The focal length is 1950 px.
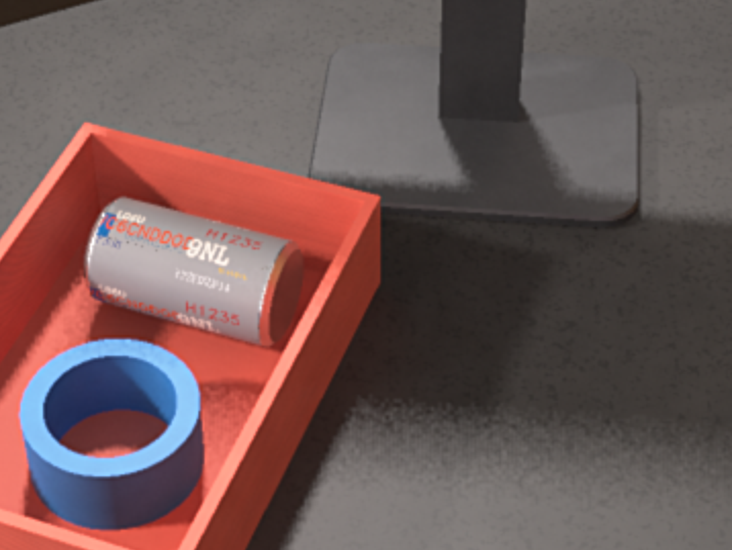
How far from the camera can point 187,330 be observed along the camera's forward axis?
120.7 centimetres

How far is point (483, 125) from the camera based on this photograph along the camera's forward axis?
133.2cm

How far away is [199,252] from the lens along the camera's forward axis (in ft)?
3.82

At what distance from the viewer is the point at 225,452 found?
1.14m

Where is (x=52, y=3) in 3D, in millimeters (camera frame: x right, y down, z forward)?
(-294, -255, 1809)

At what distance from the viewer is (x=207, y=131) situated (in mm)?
1343

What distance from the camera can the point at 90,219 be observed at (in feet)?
4.15

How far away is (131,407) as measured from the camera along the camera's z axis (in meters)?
1.16

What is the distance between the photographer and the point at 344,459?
114.0cm

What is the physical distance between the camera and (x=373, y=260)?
1210 millimetres
